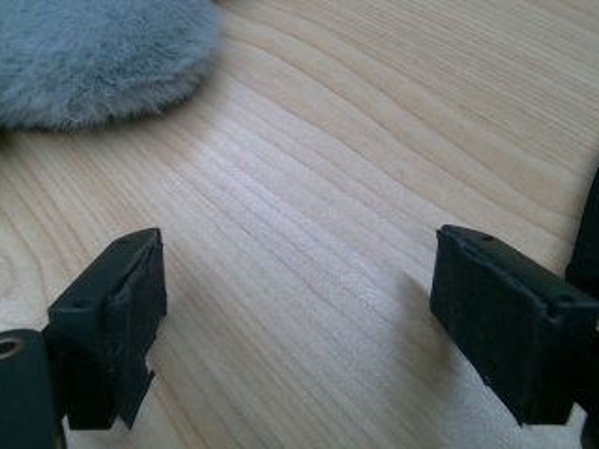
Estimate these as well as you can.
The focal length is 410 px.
From where this photo was taken, how far away is the mitten fur at (27, 57)?

~11.0 centimeters

distance camera the spot at (506, 418)

~9.6 centimeters

How much distance separates the camera from the spot at (160, 47)?

~12.1 centimeters

Estimate the distance that separates the spot at (115, 70) and the mitten fur at (27, 57).

~2.5 centimeters

need distance the spot at (330, 356) to the spot at (139, 189)

~7.3 centimeters

What's the spatial distance between the spot at (160, 47) and the spot at (506, 418)?

~13.5 centimeters

what is distance of the spot at (496, 223) to the camera

~12.4 centimeters

